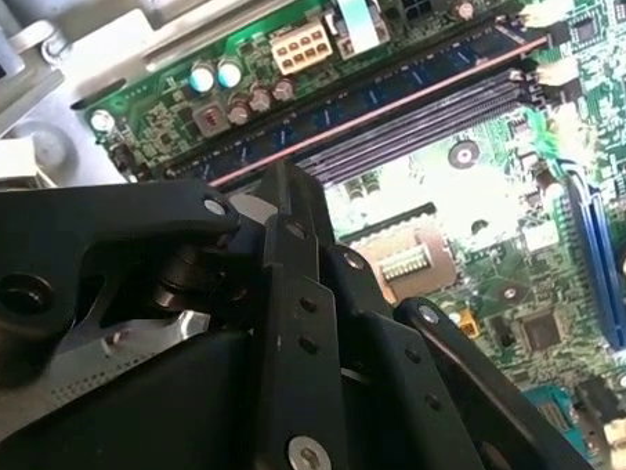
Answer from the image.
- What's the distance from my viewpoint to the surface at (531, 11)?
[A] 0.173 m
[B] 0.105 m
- A
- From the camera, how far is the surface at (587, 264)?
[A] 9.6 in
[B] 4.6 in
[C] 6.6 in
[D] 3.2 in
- A
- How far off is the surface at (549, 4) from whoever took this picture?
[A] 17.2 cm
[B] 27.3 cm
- A
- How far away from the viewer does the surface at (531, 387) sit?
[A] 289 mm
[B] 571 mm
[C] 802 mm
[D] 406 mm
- A
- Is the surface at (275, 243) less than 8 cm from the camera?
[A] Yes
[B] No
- B
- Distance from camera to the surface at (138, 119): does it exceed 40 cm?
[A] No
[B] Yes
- A
